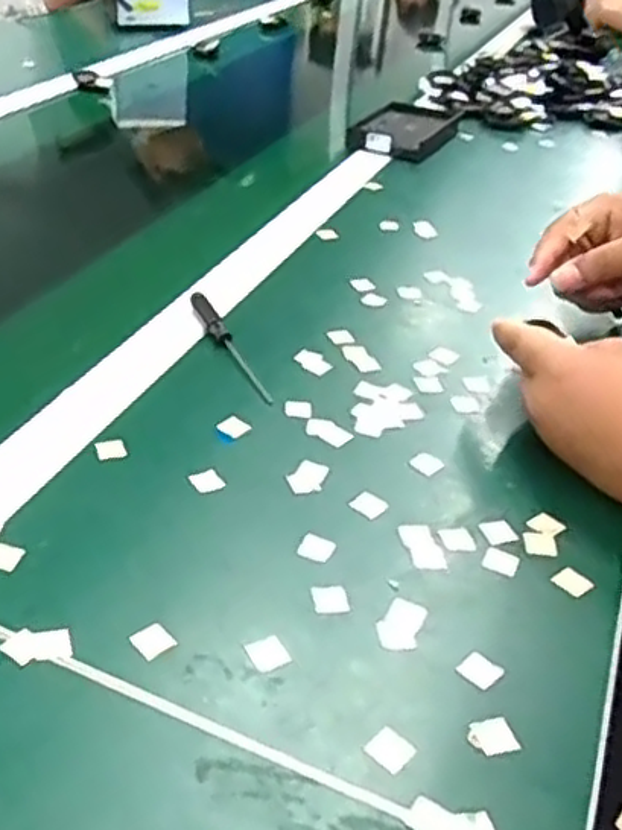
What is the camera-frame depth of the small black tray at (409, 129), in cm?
103.8
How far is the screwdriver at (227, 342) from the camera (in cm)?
61.5
